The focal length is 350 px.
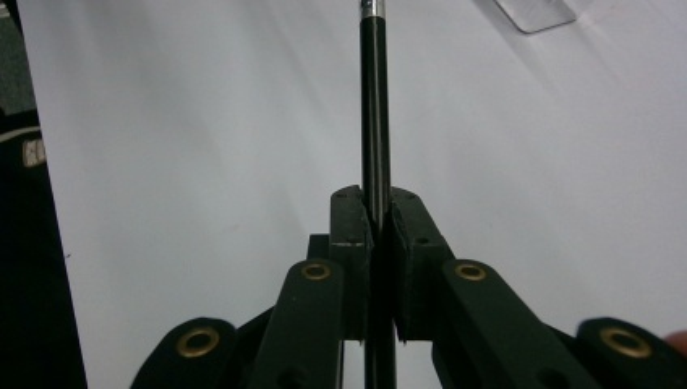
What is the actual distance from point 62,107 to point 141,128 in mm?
43

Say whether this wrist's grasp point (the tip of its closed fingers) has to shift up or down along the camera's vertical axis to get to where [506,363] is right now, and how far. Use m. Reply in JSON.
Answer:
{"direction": "down", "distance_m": 0.016}

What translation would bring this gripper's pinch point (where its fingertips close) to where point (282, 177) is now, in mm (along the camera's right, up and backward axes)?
(-40, 15, -73)

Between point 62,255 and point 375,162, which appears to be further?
point 62,255

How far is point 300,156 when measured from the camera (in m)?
0.192

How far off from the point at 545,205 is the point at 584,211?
0.93 inches

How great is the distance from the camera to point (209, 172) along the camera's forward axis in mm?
181

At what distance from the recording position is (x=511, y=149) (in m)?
0.212

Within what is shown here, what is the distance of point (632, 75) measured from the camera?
25.3cm

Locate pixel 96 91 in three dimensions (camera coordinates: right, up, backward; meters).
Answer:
(-0.135, 0.056, -0.192)

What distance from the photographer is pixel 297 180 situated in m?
0.185

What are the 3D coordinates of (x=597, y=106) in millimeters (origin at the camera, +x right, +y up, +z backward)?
(172, 60, -236)

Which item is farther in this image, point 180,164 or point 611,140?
point 611,140

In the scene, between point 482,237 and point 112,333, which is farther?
point 482,237

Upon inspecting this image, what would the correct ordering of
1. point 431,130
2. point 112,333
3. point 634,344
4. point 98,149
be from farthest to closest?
point 431,130 → point 98,149 → point 112,333 → point 634,344

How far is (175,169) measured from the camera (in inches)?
7.08

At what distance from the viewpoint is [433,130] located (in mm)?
210

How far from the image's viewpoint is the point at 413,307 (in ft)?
0.239

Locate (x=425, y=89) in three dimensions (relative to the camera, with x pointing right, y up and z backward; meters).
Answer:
(0.052, 0.066, -0.222)

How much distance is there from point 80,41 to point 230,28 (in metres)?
0.086

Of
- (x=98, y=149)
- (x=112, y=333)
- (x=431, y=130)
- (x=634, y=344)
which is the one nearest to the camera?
(x=634, y=344)

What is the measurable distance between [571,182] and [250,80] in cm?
20.0

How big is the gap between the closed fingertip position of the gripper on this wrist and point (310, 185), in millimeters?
78

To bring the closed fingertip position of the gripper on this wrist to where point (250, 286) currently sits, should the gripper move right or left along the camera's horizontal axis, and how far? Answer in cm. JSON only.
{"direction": "left", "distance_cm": 5.1}

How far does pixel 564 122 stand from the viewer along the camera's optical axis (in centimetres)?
22.6

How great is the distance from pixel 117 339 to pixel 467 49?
0.852 ft
